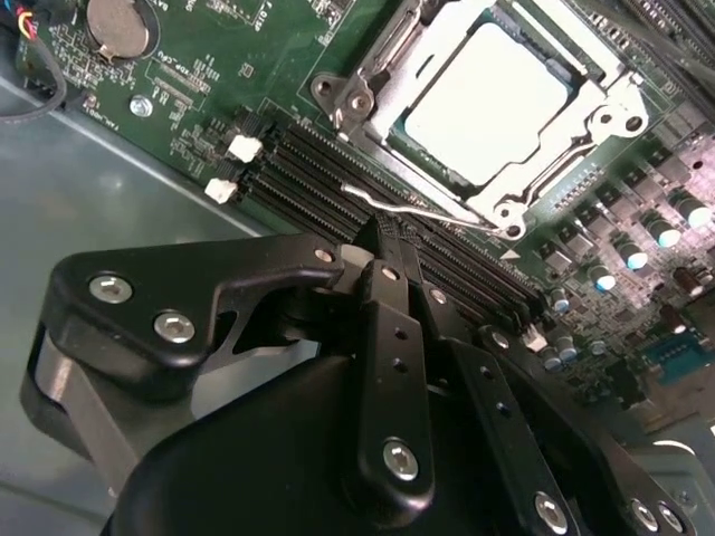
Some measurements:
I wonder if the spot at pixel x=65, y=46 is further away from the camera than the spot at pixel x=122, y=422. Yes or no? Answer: Yes.
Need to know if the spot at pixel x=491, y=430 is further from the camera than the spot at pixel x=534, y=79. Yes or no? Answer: No.
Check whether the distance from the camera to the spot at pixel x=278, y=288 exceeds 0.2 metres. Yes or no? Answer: No.
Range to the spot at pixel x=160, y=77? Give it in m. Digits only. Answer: 0.158
